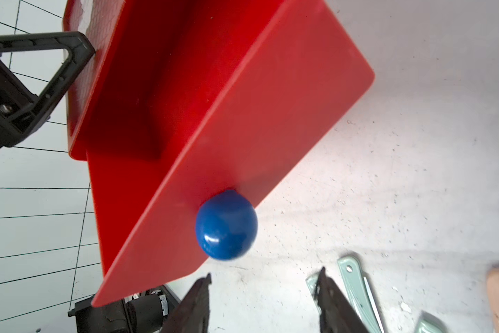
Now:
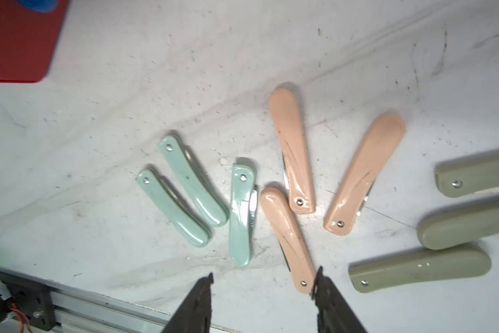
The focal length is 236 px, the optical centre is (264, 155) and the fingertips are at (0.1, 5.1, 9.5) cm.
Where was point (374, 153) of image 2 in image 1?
out of view
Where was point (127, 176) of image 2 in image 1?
[296, 270]
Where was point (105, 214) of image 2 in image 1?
[264, 291]
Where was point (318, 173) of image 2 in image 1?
out of view
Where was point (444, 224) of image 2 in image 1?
out of view
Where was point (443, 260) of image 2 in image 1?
out of view
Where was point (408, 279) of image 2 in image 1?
out of view
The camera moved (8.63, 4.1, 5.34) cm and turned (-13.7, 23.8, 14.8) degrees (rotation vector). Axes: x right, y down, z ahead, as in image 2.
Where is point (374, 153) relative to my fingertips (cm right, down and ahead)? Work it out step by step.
Match in image 1: out of view, so can't triangulate
Depth: about 17.5 cm
Right of the camera = (x - centre x) * depth / focal length = (374 - 264) * 17.5 / 236 = 8.2 cm
Down from the camera = (y - centre y) * depth / focal length = (153 - 155) * 17.5 / 236 = -0.1 cm
From the fingertips = (right, down, depth) - fingertips = (8.2, -0.1, 17.5) - (0.1, 5.1, 9.5) = (8.1, -5.2, 8.0) cm
Between the fingers? no
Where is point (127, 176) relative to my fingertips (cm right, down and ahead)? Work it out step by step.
Match in image 1: (296, 270)
Lens distortion: small
Corrected for the turn = (296, 270) rotated by (13.7, -23.8, -14.8) degrees = (218, 208)
Parallax in x = 218 - 127 = 91 px
Pixels from centre = 218 - 264 = -46 px
Depth = (focal length * move right - pixels from centre * move ahead) / parallax = (236 * 8.63 - (-46) * 5.34) / 91 = (2036.68 - (-245.64)) / 91 = 2282.32 / 91 = 25.1 cm
Right of the camera: about -14.5 cm
Down from the camera: about 2.0 cm
From the fingertips = (right, down, depth) - fingertips = (-14.5, 2.0, 25.1) - (0.1, 5.1, 9.5) = (-14.6, -3.1, 15.6) cm
Between the fingers? no
